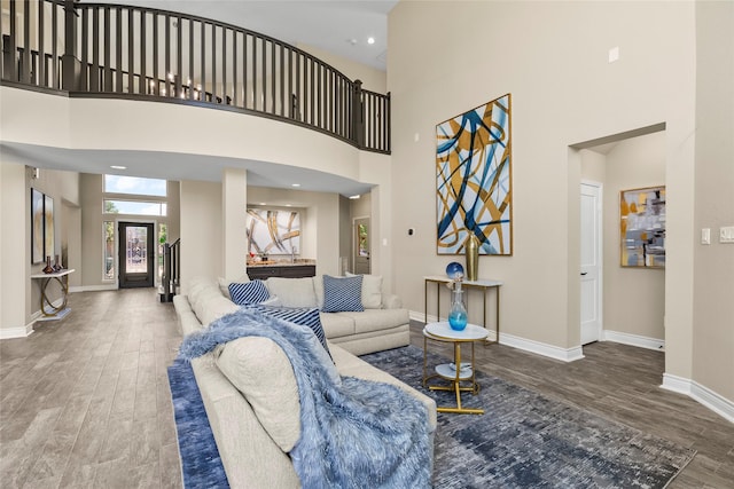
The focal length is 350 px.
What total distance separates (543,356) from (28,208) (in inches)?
266

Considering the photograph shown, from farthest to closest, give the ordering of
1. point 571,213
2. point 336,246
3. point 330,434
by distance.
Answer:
1. point 336,246
2. point 571,213
3. point 330,434

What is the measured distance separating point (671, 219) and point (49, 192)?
28.5 ft

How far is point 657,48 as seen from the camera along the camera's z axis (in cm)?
295

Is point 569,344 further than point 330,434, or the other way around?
point 569,344

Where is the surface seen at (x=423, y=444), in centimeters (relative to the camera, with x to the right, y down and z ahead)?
(26, 92, 159)

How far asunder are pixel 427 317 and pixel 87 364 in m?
4.12

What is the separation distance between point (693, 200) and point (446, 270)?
8.35ft

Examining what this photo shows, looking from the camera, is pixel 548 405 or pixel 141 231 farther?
pixel 141 231

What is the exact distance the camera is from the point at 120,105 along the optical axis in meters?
3.82

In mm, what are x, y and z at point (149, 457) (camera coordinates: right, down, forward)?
(-1246, 1223, 1978)

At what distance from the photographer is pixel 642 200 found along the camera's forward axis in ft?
13.3

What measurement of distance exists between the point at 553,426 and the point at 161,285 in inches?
315

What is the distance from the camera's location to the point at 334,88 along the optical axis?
554cm

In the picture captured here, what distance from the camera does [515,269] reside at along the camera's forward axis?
4.06 m

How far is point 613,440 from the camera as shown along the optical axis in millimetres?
2143

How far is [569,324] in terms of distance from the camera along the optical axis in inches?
142

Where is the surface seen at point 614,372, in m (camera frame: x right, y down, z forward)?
(2.34, 1.22, 3.27)

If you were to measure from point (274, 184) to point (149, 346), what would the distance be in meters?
3.17

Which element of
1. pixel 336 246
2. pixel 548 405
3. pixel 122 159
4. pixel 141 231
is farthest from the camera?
pixel 141 231

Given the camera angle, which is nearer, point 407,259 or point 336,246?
point 407,259

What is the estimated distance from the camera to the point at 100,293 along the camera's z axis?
873 centimetres

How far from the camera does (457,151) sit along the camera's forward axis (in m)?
4.77
